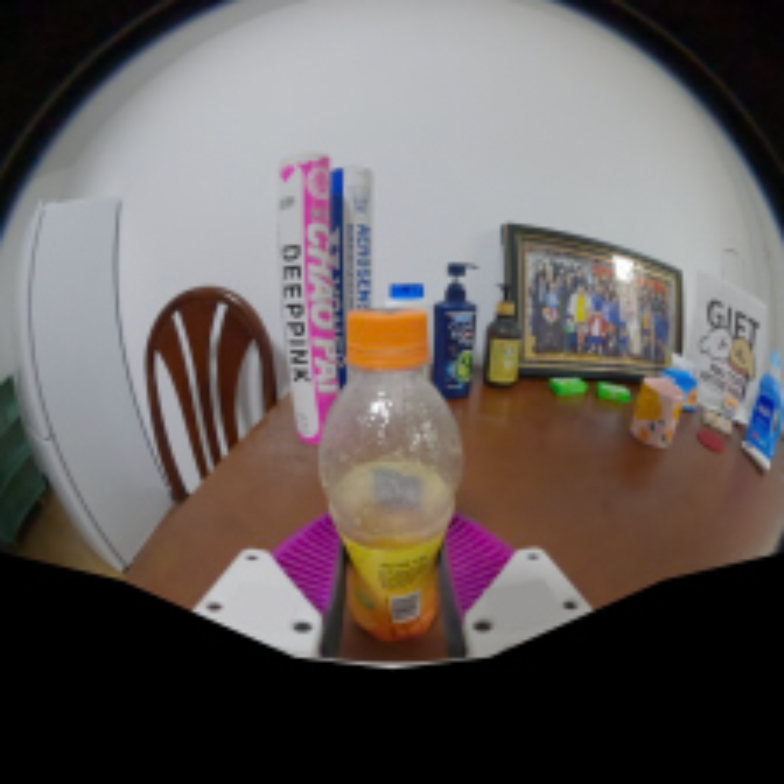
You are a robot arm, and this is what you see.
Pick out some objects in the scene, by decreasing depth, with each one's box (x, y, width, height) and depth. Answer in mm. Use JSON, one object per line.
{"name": "brown wooden chair", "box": [147, 287, 129, 213], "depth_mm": 645}
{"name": "framed group photo", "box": [500, 224, 182, 158], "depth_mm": 613}
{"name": "green block", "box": [550, 378, 38, 18], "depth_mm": 566}
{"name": "brown pump bottle", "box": [483, 284, 39, 104], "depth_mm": 558}
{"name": "green block", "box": [598, 382, 32, 20], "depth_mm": 542}
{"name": "dark blue pump bottle", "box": [434, 262, 46, 137], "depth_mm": 499}
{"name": "blue toothpaste tube", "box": [329, 164, 45, 224], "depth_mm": 371}
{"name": "pink cylindrical tube", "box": [276, 154, 64, 290], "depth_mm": 314}

